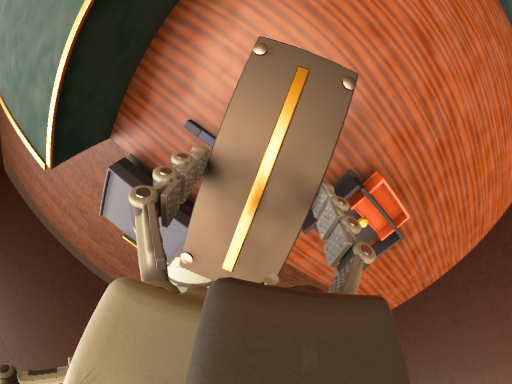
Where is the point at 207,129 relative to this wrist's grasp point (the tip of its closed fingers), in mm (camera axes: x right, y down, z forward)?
(-69, -76, 100)

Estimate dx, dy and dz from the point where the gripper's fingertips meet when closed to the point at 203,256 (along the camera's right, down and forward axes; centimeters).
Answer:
(-5.1, 6.5, 1.5)

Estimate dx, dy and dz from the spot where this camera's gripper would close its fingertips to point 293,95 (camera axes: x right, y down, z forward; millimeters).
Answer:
(24, -66, -15)

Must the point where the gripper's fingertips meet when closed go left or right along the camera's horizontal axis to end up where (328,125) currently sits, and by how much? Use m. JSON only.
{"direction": "right", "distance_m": 0.051}

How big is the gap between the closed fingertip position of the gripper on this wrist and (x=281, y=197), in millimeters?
19

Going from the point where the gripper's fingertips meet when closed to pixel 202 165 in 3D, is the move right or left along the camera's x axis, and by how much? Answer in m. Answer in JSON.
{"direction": "left", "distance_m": 0.045}

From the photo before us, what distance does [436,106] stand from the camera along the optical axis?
0.186m

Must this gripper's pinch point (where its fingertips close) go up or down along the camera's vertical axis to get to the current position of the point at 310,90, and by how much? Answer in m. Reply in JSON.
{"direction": "up", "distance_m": 0.071}

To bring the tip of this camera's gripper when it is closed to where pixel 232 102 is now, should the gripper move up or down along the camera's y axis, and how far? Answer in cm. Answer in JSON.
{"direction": "up", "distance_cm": 6.1}

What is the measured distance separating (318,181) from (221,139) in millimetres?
81

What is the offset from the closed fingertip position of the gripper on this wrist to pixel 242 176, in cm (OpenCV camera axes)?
(-1.5, -0.4, 0.0)

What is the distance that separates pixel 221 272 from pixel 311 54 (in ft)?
0.667

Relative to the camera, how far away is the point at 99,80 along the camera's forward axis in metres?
0.155

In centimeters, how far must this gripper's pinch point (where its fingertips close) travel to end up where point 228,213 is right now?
3.7

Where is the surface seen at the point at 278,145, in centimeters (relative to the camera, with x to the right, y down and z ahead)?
(1.7, -3.5, 14.3)

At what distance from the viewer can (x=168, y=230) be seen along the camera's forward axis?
0.272 meters

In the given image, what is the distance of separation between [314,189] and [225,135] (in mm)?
80

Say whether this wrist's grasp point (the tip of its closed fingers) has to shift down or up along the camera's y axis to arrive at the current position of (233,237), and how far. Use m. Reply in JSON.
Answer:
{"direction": "down", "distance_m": 0.045}

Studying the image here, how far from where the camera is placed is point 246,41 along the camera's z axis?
0.188 meters

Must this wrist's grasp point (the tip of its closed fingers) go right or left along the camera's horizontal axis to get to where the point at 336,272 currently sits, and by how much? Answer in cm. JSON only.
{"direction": "right", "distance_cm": 4.3}
